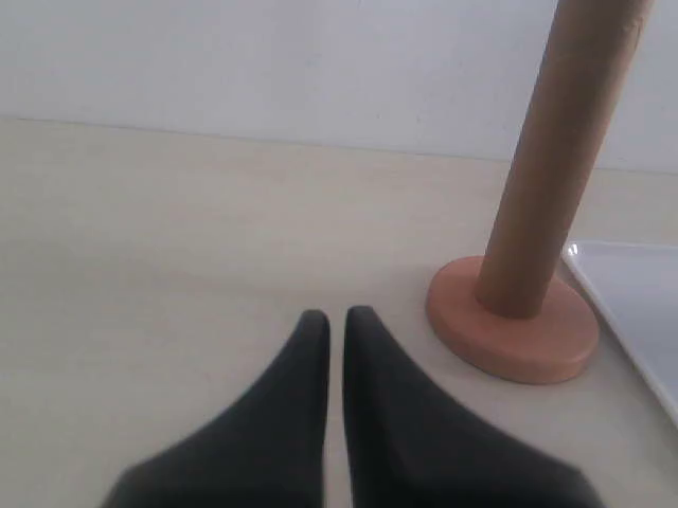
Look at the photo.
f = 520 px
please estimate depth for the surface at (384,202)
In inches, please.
Approx. 21.8 in.
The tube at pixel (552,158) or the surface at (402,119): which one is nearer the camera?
The tube at pixel (552,158).
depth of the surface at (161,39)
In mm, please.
Approx. 593 mm.
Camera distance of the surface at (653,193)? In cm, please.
Approx. 64.4 cm.
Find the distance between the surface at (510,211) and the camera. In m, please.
Approx. 0.353 m.
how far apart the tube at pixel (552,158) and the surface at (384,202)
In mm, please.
Approx. 245 mm.
